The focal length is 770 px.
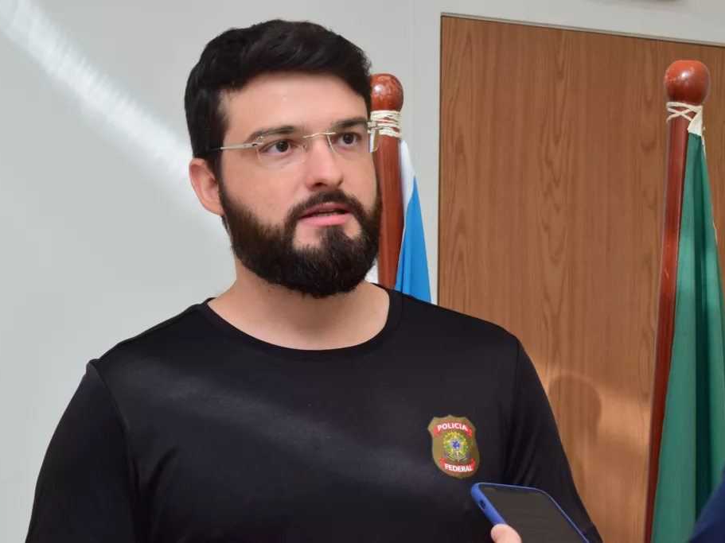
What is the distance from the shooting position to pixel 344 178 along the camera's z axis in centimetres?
103

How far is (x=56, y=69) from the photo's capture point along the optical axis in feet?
6.90

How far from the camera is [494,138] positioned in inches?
101

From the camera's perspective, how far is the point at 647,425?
2.70m

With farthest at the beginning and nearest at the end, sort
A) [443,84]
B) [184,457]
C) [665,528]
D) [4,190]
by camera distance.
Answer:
1. [443,84]
2. [4,190]
3. [665,528]
4. [184,457]

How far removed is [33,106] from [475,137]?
1.34m

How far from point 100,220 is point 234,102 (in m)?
1.20

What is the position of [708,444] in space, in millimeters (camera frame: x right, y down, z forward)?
(668, 333, 1487)

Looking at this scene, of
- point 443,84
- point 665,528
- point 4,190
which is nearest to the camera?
point 665,528

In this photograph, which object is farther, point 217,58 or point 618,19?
point 618,19

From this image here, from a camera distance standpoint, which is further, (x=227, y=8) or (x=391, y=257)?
(x=227, y=8)

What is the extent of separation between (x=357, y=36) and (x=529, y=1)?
2.05ft

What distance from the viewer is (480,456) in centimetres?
100

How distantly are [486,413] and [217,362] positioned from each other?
14.4 inches

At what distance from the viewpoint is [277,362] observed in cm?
102

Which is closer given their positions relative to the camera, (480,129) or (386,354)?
(386,354)

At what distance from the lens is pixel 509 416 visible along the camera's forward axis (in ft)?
3.49

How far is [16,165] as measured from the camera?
2060 mm

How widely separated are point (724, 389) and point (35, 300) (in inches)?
66.8

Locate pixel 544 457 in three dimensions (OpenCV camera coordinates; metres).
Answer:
(0.25, 0.26, 1.07)

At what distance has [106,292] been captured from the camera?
214cm

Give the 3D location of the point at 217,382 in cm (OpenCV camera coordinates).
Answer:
(-19, 15, 100)

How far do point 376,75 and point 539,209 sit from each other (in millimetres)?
1261
